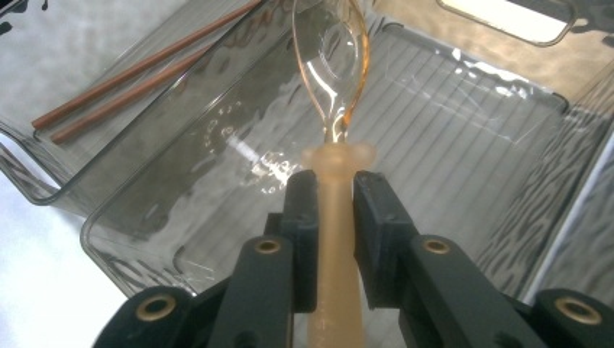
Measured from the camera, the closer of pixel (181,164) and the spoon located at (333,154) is the spoon located at (333,154).
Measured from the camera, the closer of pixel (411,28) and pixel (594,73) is pixel (594,73).
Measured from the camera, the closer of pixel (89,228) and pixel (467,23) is pixel (89,228).
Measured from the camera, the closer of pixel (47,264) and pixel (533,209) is pixel (533,209).
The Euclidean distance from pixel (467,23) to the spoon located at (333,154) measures 21.0 cm.
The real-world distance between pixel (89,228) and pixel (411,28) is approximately 26.4 cm.
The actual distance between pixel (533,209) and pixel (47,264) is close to 29.7 cm.
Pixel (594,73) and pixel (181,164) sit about 26.1 cm from each other.
